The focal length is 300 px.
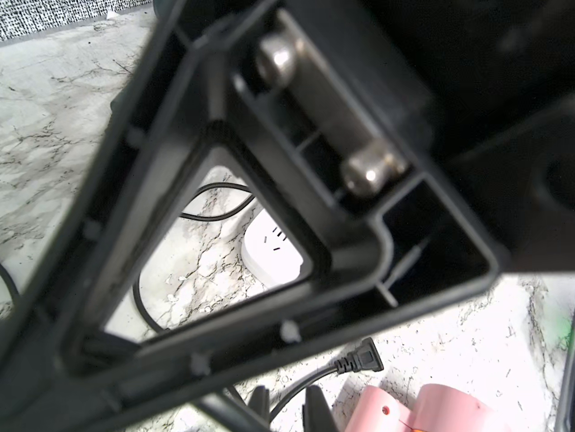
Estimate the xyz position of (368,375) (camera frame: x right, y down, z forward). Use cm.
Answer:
(7.3, 13.4, 27.0)

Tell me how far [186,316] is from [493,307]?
0.333m

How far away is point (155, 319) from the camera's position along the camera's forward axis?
247mm

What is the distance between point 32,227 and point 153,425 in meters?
0.188

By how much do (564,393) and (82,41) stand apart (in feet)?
2.195

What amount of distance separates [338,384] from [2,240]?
30.6cm

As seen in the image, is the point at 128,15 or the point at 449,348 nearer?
the point at 449,348

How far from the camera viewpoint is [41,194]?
0.274 meters

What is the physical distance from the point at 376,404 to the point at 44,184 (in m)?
0.341

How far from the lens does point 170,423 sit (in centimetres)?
21.5

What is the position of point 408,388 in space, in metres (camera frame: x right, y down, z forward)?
(0.111, 0.148, 0.275)

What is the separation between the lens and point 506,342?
1.077 feet

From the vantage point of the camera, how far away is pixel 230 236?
11.90 inches

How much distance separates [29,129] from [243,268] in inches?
10.04

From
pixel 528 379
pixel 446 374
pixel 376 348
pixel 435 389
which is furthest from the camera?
pixel 528 379

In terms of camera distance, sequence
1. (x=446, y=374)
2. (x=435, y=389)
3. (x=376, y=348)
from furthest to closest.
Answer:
(x=446, y=374) > (x=376, y=348) > (x=435, y=389)

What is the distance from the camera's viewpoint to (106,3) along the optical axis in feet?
1.469

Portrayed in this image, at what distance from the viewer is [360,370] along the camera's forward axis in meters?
0.261

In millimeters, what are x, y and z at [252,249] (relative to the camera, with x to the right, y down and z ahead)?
(-31, 29, 270)

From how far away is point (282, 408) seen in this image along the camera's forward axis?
23.9cm

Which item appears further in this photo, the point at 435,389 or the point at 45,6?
the point at 45,6

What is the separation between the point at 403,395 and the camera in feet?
0.886

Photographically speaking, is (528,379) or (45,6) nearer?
(528,379)
